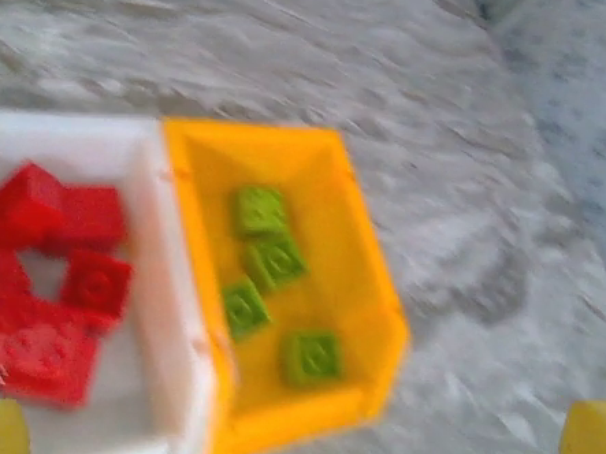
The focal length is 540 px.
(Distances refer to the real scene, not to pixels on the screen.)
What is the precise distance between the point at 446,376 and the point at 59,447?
0.908 feet

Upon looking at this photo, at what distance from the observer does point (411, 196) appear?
481mm

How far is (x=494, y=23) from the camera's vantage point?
75.5 centimetres

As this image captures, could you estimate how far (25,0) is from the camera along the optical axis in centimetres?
36.6

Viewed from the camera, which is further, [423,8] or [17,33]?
[423,8]

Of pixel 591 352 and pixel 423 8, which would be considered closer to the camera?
pixel 591 352

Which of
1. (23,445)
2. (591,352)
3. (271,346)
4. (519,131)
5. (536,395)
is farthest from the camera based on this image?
(519,131)

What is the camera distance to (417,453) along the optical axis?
0.37 metres

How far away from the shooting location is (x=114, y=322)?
261mm

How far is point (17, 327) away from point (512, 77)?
62.5cm

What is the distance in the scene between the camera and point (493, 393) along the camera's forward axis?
43.1 cm

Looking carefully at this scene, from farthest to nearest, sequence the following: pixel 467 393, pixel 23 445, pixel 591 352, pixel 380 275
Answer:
pixel 591 352 > pixel 467 393 > pixel 380 275 > pixel 23 445

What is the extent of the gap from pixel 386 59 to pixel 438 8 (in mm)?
154

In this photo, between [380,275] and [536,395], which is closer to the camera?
[380,275]

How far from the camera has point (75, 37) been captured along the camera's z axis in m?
0.37

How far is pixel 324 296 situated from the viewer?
1.181 feet

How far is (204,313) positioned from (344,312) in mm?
118

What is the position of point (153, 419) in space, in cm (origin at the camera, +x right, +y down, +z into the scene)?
(-8.2, 10.5, 29.0)

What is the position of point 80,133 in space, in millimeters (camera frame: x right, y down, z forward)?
(-111, -46, 262)

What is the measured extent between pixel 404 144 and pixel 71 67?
0.960 feet

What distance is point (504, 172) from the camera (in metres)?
0.57

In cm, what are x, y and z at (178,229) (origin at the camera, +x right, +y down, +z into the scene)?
(-6.2, 0.1, 26.4)

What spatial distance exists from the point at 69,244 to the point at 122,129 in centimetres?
7.1
